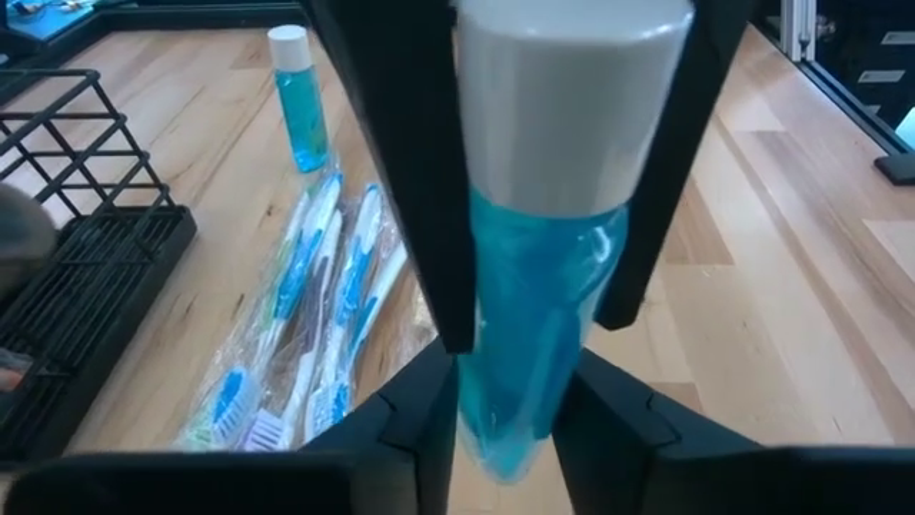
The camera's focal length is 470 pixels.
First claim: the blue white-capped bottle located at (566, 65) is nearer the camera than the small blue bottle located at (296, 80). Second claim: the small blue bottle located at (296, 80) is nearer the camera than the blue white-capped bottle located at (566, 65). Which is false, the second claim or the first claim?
the second claim
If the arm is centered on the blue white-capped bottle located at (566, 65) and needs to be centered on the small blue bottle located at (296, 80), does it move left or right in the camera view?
left
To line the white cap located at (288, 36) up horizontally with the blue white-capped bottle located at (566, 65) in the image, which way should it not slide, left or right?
left
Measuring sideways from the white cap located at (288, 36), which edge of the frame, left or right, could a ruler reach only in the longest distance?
right
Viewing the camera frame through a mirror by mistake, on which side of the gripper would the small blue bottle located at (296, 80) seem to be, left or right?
right
